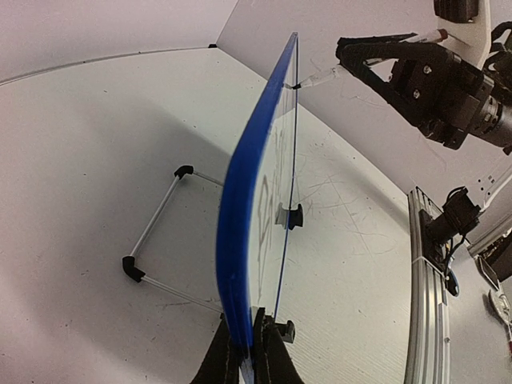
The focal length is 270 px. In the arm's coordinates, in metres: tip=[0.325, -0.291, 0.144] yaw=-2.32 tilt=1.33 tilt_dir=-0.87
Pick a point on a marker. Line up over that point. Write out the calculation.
Marker: pixel (436, 36)
Spot straight below the gripper: (170, 372)
Error right in the image ≈ 0.088 m
Error up in the image ≈ 0.153 m
Image right, in the arm's axes = (cos(yaw), sin(yaw)) = (cos(-2.32), sin(-2.32)) = (-0.681, -0.732)
Image up, in the arm's axes = (-sin(yaw), cos(yaw)) = (0.732, -0.681)
Move = error right × image right + error up × image up = 0.088 × (-0.681, -0.732) + 0.153 × (0.732, -0.681) = (0.052, -0.169) m
Target = tip + move = (0.325, -0.291) + (0.052, -0.169) = (0.377, -0.460) m
Distance to move = √(0.052² + (-0.169)²) = 0.177 m
Lined up to begin with (within 0.02 m)? 0.177 ≥ 0.02, so no
